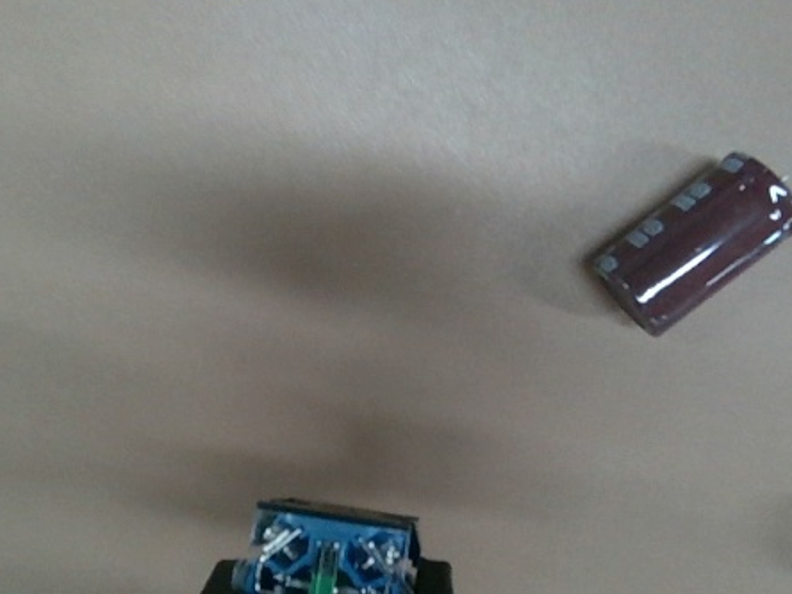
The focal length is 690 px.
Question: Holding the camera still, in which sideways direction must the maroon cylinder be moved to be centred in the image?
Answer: Left

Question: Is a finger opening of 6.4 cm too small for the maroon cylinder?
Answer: No

